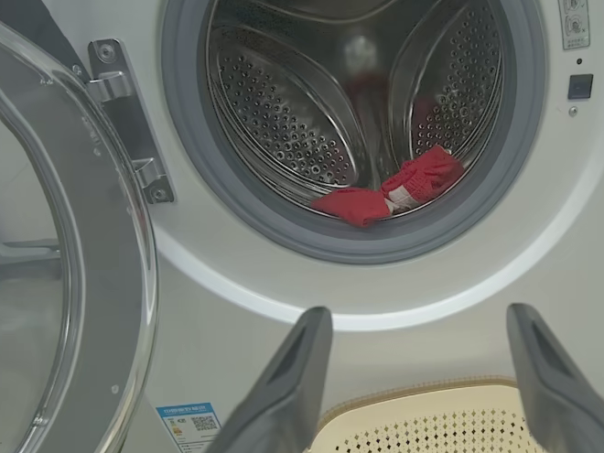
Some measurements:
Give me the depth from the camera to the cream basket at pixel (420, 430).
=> 50 centimeters
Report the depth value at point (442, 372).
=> 49 centimeters
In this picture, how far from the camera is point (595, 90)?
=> 35 centimeters
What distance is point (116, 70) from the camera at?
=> 40 centimeters
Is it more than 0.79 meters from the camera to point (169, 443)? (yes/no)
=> no
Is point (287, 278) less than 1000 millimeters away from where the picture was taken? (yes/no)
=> yes
